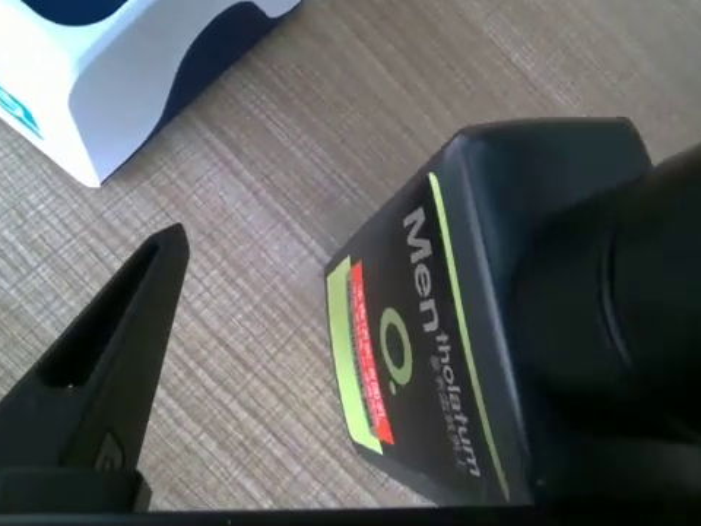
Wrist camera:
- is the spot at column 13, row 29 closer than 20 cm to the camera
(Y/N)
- Y
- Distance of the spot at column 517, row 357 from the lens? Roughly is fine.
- It's roughly 7 cm from the lens.
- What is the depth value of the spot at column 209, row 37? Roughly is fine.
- Its depth is about 15 cm.
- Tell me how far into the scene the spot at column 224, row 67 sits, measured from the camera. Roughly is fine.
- 18 cm from the camera.
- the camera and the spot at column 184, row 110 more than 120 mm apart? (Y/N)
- Y
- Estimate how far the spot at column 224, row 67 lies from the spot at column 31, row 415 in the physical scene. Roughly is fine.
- Roughly 15 cm.
